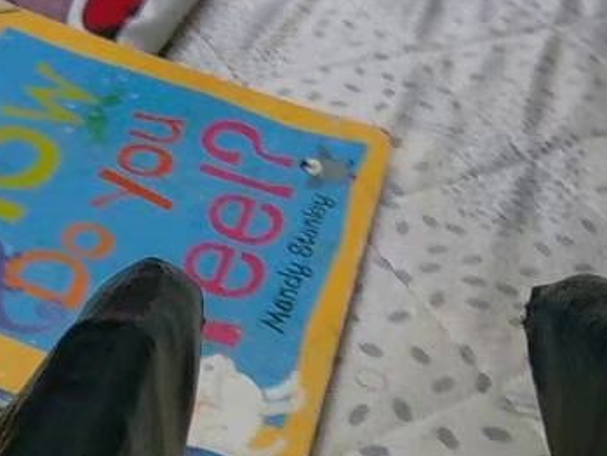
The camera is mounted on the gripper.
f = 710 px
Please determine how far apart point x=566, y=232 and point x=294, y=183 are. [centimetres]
11.5 centimetres.
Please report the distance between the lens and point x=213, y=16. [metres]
0.389 metres.
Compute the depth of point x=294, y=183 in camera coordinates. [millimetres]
277 millimetres.
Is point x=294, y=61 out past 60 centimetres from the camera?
No.
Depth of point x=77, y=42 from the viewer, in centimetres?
30.6 centimetres.
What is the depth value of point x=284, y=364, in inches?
8.6 inches.
